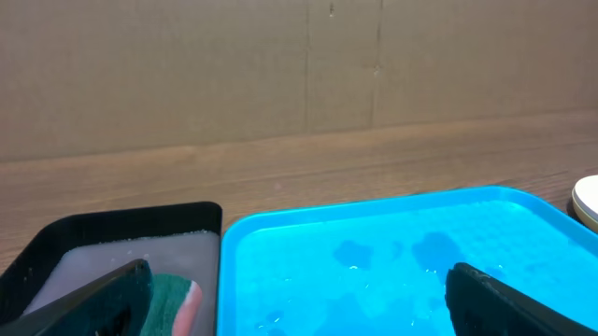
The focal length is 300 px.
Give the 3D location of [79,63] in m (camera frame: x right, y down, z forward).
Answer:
(-0.367, -0.176, 0.501)

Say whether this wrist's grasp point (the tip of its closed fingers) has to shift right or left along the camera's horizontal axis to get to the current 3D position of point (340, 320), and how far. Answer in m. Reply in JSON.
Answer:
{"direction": "right", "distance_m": 0.036}

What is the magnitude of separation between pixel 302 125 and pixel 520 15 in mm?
502

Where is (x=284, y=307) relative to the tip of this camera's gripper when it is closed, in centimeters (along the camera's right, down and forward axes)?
(-1.3, 9.2, 18.0)

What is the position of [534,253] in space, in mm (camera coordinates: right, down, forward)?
(258, 92, 330)

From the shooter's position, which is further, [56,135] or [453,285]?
[56,135]

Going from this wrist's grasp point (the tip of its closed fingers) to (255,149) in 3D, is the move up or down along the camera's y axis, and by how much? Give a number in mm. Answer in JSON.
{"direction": "up", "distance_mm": 71}

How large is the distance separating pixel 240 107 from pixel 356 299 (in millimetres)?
425

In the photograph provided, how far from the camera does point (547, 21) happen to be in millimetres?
632

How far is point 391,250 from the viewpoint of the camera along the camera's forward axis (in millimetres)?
336

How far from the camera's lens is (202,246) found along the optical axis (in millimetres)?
344

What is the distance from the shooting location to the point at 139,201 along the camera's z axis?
433 mm

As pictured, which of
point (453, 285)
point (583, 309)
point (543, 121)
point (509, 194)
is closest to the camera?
point (453, 285)

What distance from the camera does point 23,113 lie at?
0.516 m

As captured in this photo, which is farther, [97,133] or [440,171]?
[97,133]

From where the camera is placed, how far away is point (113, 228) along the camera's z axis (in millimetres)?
346

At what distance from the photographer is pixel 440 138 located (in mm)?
610

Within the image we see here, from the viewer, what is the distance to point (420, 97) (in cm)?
65.4

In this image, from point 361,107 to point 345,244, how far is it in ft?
1.222

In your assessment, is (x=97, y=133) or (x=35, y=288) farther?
(x=97, y=133)

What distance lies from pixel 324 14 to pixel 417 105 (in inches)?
11.01

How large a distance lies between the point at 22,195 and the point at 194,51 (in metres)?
0.345

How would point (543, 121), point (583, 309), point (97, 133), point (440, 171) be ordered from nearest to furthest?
point (583, 309), point (440, 171), point (97, 133), point (543, 121)

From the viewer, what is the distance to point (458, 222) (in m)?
0.377

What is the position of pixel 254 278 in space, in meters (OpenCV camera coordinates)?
(-0.046, 0.110, 0.305)

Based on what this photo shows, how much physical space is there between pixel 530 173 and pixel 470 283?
520mm

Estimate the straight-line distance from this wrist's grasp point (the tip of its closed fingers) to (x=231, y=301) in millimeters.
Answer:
211
